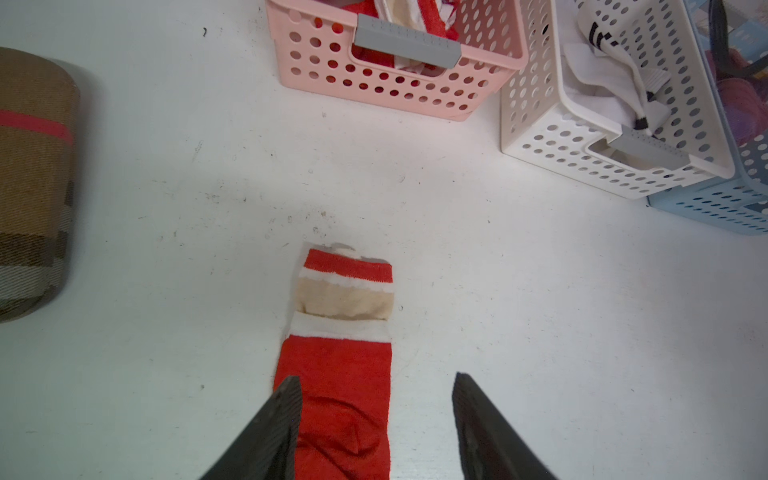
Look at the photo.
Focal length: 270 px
**Question:** Calculate the tool-frame translation, excluding approach, that aligns the gripper with the white basket at <550, 131>.
**Answer:** 16.0 centimetres right and 5.7 centimetres up in the gripper's frame.

**Question:** Left or right: where is the pink basket at <310, 27> relative to the jaws?
**Answer:** It's left for the pink basket at <310, 27>.

**Question:** State the lateral offset of the long Santa-face sock at <337, 347> with respect to the gripper tips.
**Answer:** 3.1 centimetres left, roughly.

